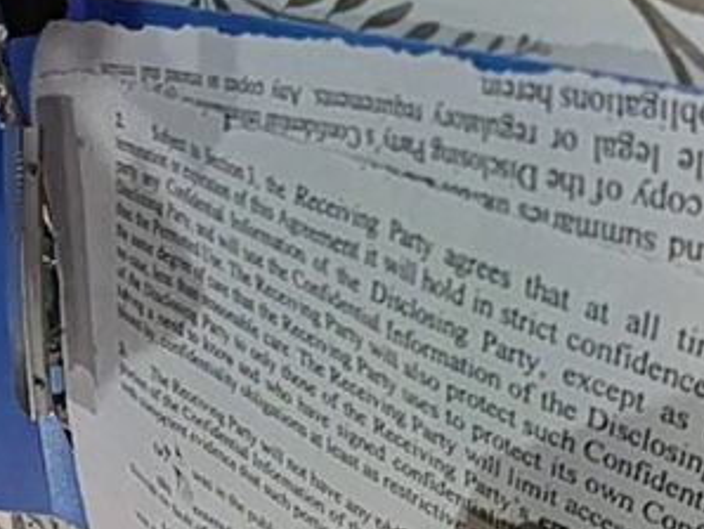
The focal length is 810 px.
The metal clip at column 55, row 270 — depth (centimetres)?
around 17.3 cm
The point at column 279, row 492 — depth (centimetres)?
around 13.5 cm
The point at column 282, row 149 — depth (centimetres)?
around 11.6 cm
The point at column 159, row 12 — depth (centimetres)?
around 14.2 cm
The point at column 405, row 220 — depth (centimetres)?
around 10.1 cm
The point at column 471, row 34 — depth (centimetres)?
around 8.9 cm
